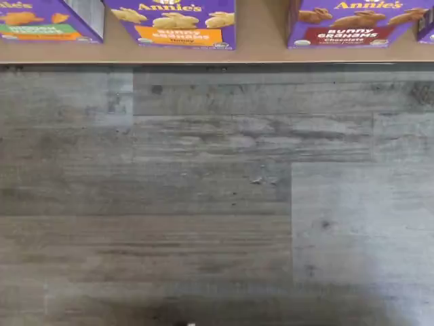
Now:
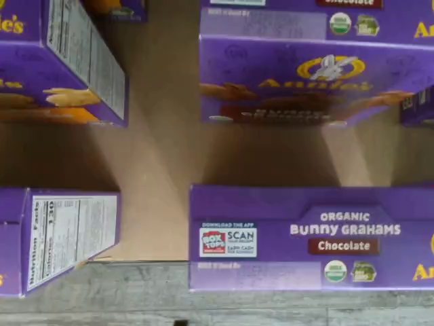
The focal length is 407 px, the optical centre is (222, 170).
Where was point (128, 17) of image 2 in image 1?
out of view
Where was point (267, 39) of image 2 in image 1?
out of view
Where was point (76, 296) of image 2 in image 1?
[199, 104]
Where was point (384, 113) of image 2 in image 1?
out of view
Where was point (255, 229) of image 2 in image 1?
out of view
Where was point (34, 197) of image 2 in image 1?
out of view
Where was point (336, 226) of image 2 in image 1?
out of view
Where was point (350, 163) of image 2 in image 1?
out of view
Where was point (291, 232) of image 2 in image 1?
out of view
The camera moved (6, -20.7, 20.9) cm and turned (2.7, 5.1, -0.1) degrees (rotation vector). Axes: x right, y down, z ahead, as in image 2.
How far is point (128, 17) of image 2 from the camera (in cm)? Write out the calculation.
In image 1: out of view, so can't triangulate
Depth by eye ~ 37.5 cm
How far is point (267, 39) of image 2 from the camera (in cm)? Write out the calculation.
In image 1: out of view, so can't triangulate
Depth by eye ~ 18.6 cm
